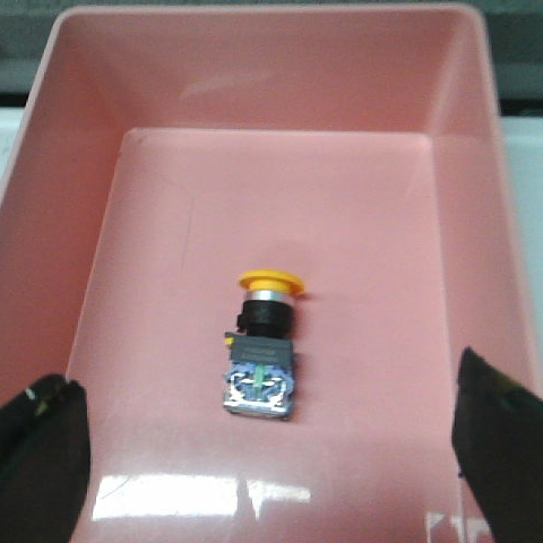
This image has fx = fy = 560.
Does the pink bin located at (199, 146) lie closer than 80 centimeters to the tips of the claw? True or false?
true
